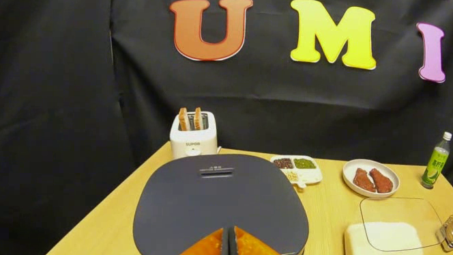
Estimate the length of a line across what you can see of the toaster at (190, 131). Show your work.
Physical span ≈ 12.4 cm
Edges: (169, 134), (216, 129)
Apparent span = √((216 − 169)² + (134 − 129)²) = 47 px
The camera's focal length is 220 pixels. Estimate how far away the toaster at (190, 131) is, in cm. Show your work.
Depth = focal length × physical span / apparent span = 220 × 12.4 / 47 = 58.0 cm
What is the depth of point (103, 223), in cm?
39.5
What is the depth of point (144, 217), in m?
0.204
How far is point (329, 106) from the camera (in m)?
0.775
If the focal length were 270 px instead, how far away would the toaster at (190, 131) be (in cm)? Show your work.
Depth = focal length × physical span / apparent span = 270 × 12.4 / 47 = 71.2 cm
